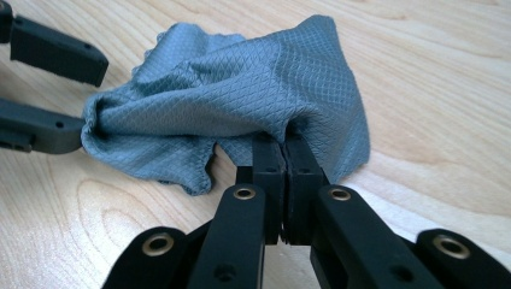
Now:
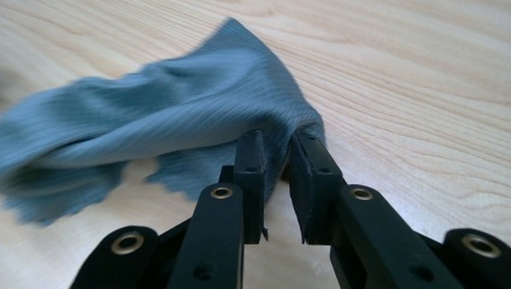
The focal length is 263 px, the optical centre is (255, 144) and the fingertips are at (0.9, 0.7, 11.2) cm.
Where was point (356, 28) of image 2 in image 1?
[504, 44]
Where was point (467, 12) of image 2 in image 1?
out of view
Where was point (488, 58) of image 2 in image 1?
out of view
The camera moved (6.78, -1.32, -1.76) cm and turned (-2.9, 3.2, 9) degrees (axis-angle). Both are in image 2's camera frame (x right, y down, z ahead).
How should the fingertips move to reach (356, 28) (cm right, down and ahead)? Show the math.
Same point in image 1: (504, 44)
Lens distortion: small
With the camera's turn undone = (504, 44) rotated by (2.9, -3.2, -9) degrees = (464, -2)
Parallax in x = 464 − 356 = 108 px
Pixels from centre = 464 − 255 = 209 px
Depth = (focal length × move right − pixels from centre × move ahead) ÷ parallax = (263 × 6.78 − 209 × (-1.76)) ÷ 108 = (1783.14 − (-367.84)) ÷ 108 = 2150.98 ÷ 108 = 19.9 cm
Right of the camera = (x − centre x) × depth ÷ focal length = (356 − 255) × 19.9 ÷ 263 = 7.6 cm
Down from the camera = (y − centre y) × depth ÷ focal length = (28 − 144) × 19.9 ÷ 263 = -8.8 cm
Offset = (right, down, depth) − fingertips = (7.6, -8.8, 19.9) − (0.9, 0.7, 11.2) = (6.7, -9.5, 8.7) cm
Would the fingertips close on that exact spot? no
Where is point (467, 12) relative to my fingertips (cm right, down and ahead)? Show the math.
Same point in image 1: out of view, so can't triangulate
Depth by eye ≈ 20.1 cm
Right of the camera ≈ 16.4 cm
Down from the camera ≈ -10.2 cm
Offset = (right, down, depth) − fingertips = (16.4, -10.2, 20.1) − (0.9, 0.7, 11.2) = (15.5, -10.9, 8.9) cm
Would the fingertips close on that exact spot? no
